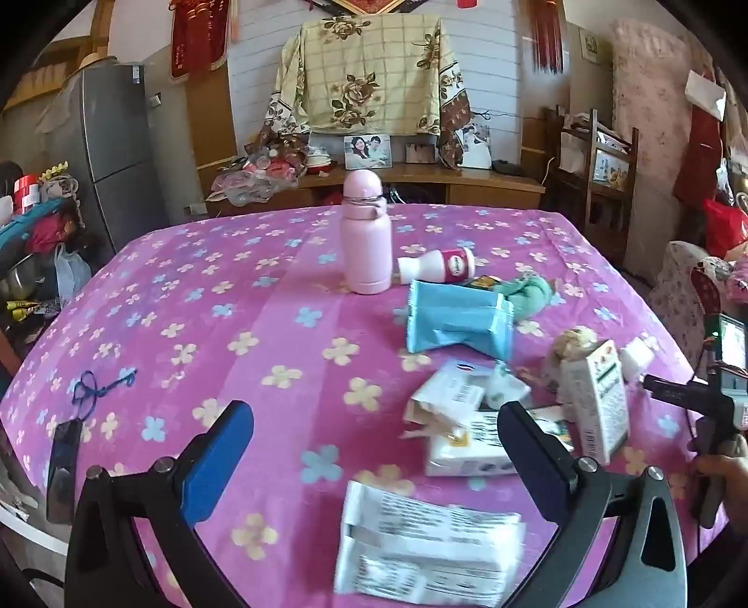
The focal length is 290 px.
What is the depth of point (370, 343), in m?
0.334
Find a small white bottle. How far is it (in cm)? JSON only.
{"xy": [450, 264], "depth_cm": 39.4}
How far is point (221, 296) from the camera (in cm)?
43.4
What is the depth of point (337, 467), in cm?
21.8
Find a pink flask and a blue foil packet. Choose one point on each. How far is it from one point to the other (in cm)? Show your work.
Pink flask: at (364, 222), depth: about 34.3 cm
Blue foil packet: at (445, 315), depth: about 31.7 cm
Offset across the image: about 14.8 cm
Depth offset = 34.3 - 31.7 = 2.6 cm
Distance = sqrt(offset across the image^2 + depth offset^2) = sqrt(14.8^2 + 2.6^2) = 15.0 cm
